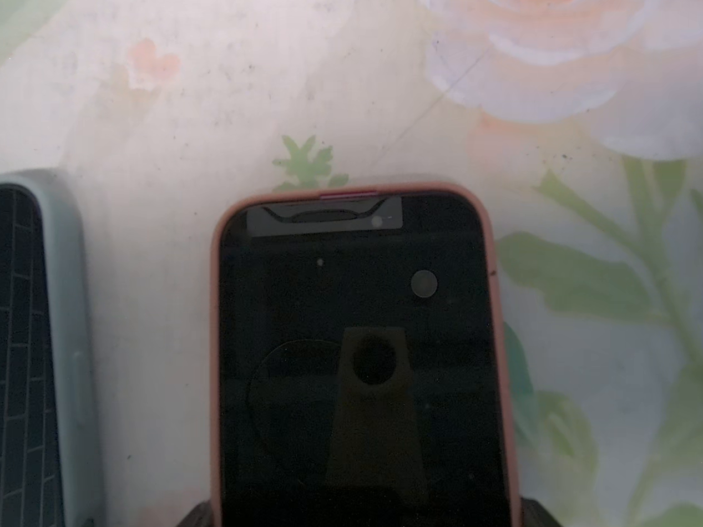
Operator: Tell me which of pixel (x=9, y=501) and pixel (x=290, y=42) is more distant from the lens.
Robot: pixel (x=290, y=42)
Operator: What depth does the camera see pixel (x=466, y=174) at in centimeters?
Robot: about 10.9 cm
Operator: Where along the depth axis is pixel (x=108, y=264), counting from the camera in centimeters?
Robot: about 10.7 cm
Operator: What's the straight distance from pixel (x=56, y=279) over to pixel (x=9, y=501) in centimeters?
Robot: about 5.1 cm
